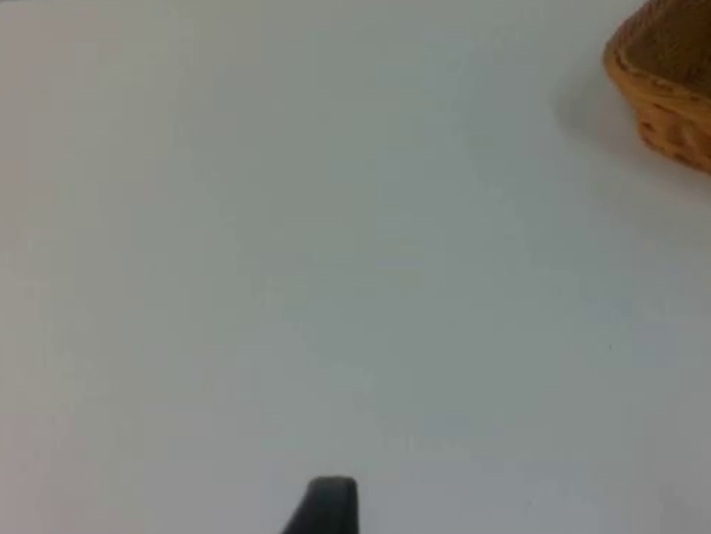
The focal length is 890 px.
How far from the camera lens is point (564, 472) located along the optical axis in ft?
1.414

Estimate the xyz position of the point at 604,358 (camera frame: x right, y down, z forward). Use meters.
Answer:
(0.133, 0.049, 0.474)

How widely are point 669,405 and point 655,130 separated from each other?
0.190 metres

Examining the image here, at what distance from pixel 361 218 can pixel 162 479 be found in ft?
0.662

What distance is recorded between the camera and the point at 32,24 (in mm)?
722

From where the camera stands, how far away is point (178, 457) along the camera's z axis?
0.451m

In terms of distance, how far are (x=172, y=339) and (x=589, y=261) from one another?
24.4 cm

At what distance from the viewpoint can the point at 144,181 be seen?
590 mm

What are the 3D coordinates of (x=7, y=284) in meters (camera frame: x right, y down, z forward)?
(-0.204, 0.011, 0.536)

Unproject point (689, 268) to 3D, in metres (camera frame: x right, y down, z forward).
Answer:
(0.193, 0.001, 0.511)

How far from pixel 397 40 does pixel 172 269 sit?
0.265m

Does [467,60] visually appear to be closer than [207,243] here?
No

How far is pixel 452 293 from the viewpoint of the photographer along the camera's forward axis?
51.1 cm

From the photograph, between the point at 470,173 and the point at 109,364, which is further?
the point at 470,173

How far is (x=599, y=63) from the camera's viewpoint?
2.113ft

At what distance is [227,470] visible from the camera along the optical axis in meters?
0.444

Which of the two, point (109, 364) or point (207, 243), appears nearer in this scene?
point (109, 364)

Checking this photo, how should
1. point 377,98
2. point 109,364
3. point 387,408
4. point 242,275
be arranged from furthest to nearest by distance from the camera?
point 377,98 > point 242,275 > point 109,364 > point 387,408

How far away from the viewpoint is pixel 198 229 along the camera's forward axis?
1.832 ft

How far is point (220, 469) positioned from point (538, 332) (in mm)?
186

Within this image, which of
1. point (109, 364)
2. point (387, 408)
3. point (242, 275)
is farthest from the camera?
point (242, 275)

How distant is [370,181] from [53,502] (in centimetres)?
27.0

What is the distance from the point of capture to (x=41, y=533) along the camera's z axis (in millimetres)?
427
